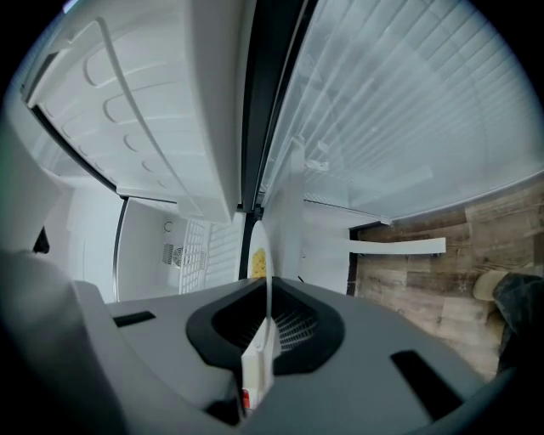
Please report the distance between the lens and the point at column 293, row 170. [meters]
Approximately 0.14 m.
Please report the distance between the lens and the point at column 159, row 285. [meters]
Approximately 0.43 m.
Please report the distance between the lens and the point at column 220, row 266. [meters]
Approximately 0.51 m.
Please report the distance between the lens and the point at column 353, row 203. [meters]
Approximately 0.48 m.
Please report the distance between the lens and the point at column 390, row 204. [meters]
Approximately 0.43 m.
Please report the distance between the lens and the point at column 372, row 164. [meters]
Approximately 0.26 m.
